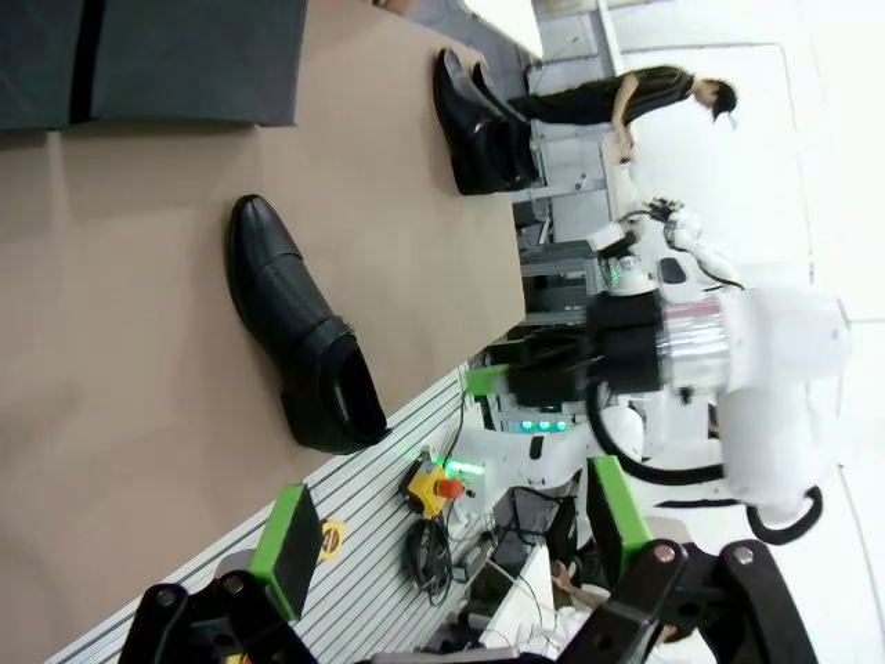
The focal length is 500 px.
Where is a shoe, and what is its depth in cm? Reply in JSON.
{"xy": [329, 400], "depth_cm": 45.5}
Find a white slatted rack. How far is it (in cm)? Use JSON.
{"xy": [364, 609], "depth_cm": 80.8}
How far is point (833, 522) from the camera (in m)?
2.48
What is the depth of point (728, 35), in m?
2.80
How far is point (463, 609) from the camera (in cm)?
108.7
